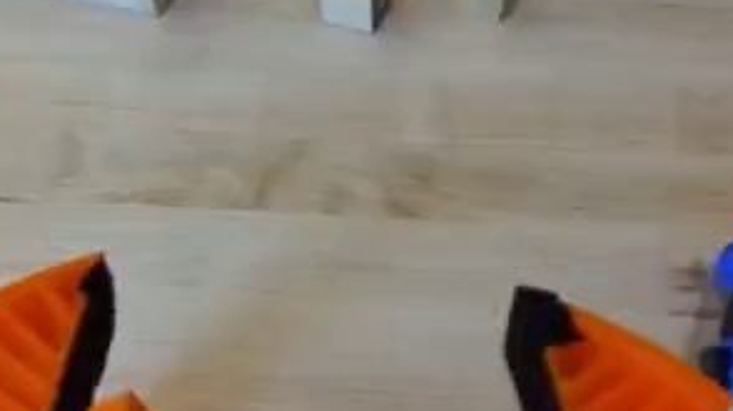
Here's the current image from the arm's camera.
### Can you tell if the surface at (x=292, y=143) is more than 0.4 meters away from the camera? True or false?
true

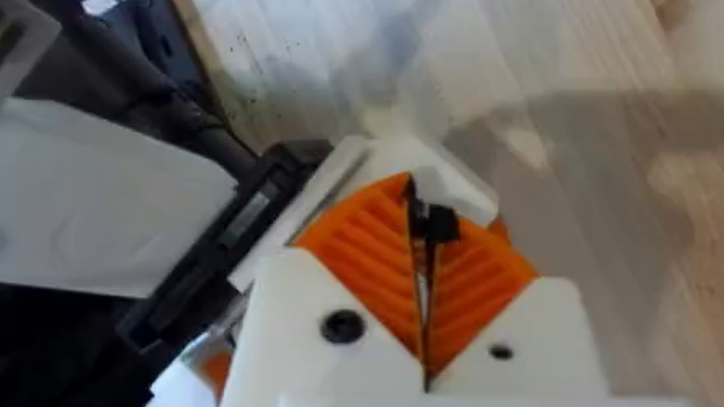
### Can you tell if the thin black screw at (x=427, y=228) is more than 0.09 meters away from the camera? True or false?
true

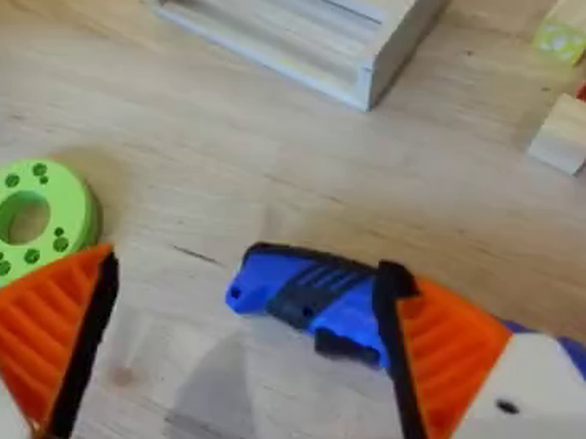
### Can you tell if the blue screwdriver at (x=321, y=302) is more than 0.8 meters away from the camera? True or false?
false

